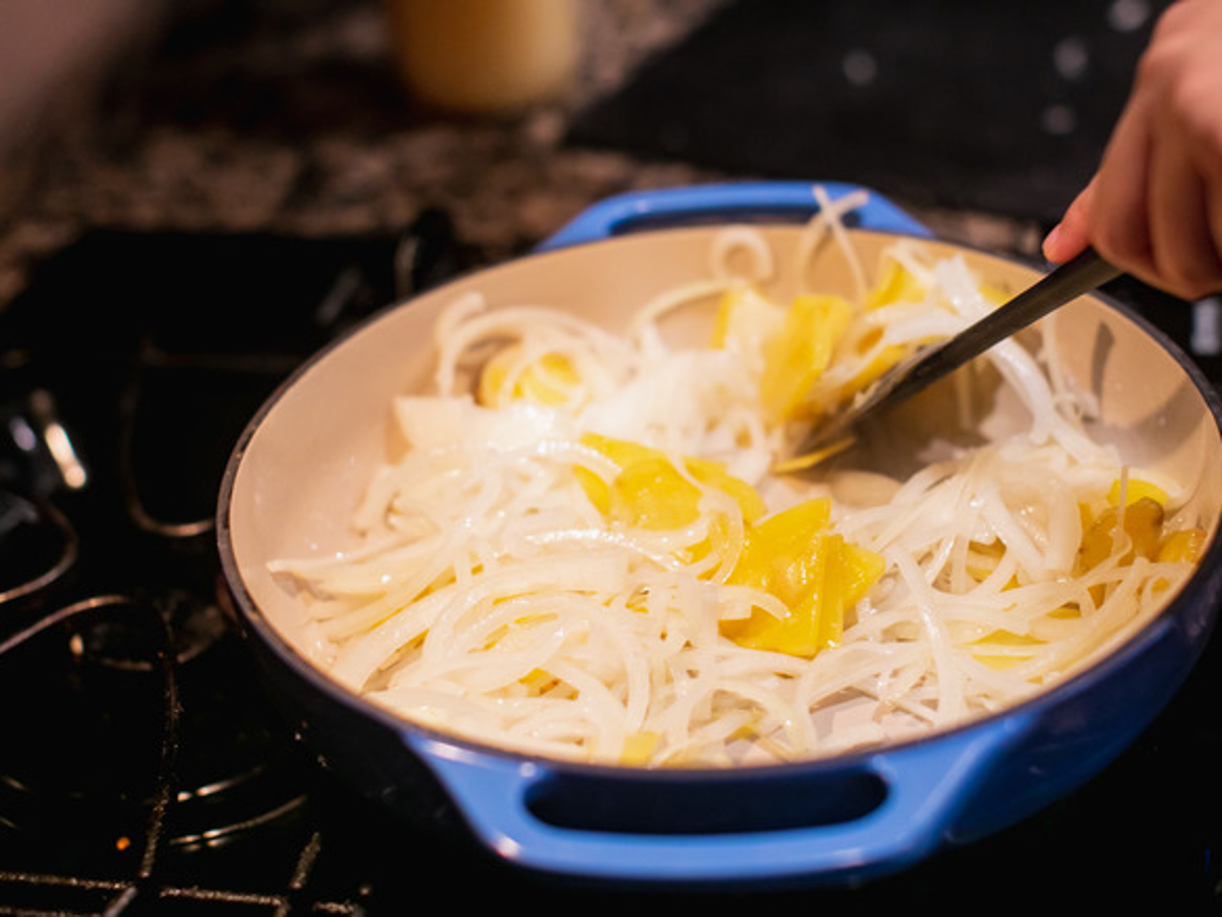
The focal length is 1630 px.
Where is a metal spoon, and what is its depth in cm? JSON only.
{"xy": [948, 354], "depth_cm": 48.9}
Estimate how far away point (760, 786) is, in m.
0.364
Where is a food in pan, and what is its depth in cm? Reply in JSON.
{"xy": [718, 553], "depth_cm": 47.7}
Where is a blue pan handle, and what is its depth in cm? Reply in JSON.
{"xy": [731, 855], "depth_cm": 35.8}
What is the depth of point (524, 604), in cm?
46.7
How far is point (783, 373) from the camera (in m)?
0.553
